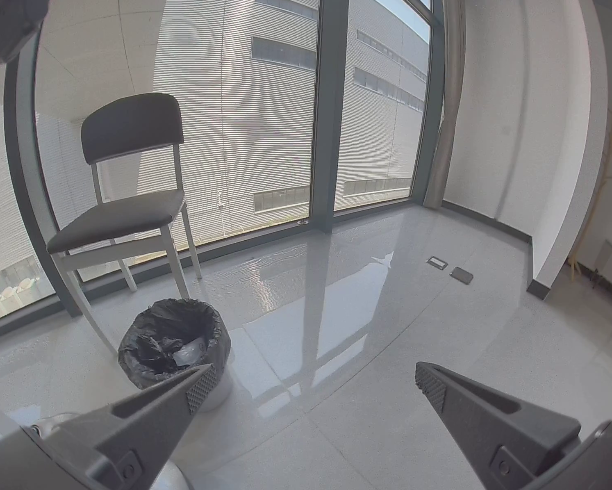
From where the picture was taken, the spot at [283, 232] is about 1338 millimetres away.
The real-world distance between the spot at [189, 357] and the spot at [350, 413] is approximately 450 millimetres.
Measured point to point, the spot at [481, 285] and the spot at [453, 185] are 1601 millimetres apart.
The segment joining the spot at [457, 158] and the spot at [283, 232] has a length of 2121 millimetres.
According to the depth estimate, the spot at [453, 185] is 2084 millimetres from the camera.
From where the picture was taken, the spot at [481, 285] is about 959 millimetres away.
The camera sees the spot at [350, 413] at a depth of 469 millimetres.
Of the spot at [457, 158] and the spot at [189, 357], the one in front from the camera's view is the spot at [189, 357].
